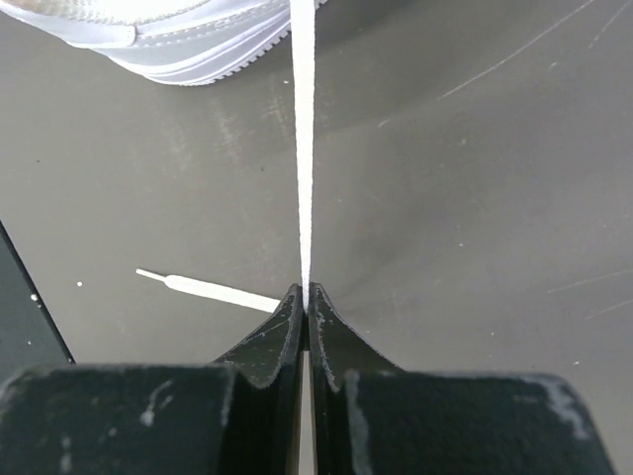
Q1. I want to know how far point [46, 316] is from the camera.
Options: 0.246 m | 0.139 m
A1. 0.246 m

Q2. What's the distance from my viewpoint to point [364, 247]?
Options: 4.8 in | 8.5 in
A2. 8.5 in

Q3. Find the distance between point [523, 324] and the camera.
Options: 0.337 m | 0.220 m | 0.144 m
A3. 0.220 m

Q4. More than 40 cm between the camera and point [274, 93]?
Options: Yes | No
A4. No

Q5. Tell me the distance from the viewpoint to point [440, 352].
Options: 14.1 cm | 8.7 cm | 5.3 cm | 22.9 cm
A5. 22.9 cm

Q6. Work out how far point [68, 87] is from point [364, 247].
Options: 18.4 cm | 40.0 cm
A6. 18.4 cm

